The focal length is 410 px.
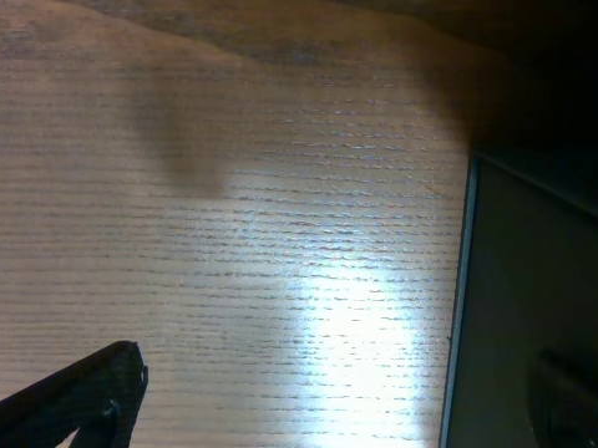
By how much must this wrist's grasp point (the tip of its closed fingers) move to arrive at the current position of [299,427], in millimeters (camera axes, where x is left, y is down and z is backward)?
(8, 60, -91)

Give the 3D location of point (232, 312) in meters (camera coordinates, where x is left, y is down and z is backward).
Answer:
(0.026, 0.036, -0.165)

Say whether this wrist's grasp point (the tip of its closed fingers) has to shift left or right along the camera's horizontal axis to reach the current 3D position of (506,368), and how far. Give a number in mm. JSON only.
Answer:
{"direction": "right", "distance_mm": 56}

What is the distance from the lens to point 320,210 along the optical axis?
0.148m

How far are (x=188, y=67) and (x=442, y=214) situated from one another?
10.1 centimetres

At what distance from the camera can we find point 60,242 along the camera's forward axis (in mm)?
156

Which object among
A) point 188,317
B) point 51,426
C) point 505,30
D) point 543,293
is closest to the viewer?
point 51,426

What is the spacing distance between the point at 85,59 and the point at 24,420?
109mm

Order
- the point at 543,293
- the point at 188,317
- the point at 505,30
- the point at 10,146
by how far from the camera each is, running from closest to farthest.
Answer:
the point at 543,293, the point at 505,30, the point at 10,146, the point at 188,317

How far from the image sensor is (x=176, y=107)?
0.450 feet

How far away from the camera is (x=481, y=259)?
0.444 feet

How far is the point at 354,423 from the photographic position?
0.605 feet

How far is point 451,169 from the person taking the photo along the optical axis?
141 millimetres

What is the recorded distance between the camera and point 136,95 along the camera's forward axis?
13.6cm

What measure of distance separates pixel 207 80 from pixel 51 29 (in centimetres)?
4.8

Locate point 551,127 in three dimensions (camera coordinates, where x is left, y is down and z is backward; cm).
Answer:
(-8.9, -3.4, -13.4)

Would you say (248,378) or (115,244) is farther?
(248,378)

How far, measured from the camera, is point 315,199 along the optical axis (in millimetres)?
147

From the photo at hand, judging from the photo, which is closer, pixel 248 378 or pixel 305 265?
pixel 305 265

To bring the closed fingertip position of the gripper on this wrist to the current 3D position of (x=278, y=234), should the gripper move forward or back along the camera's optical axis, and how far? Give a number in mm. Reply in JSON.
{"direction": "forward", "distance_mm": 57}

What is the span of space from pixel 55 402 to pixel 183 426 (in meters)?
0.132

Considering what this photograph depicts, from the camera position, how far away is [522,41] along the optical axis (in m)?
0.125

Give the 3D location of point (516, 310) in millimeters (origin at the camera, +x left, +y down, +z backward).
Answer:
(-63, 25, -111)

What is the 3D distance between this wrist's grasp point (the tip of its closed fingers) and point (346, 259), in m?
0.064

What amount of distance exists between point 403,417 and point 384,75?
5.88 inches

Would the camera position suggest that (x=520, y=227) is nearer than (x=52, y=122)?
Yes
